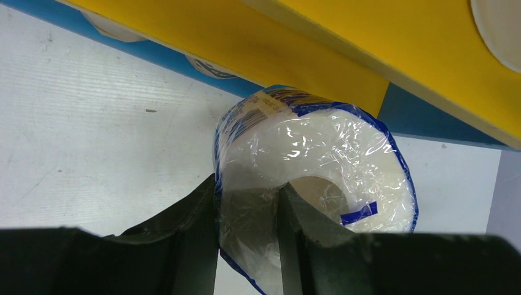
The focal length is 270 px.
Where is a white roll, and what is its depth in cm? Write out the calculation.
Position in the image: (301, 139)
Endpoints: (220, 217), (390, 134)
Size in the image = √((390 − 220)² + (217 − 134)²) = 189 px
True size ≈ 8.5 cm
Distance = focal length × true size / size in the image = 270 × 8.5 / 189 = 12.1 cm
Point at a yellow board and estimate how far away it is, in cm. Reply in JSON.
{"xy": [413, 38], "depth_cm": 10.5}
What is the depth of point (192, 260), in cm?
8.2
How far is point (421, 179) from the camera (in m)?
0.503
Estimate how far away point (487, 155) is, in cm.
55.7
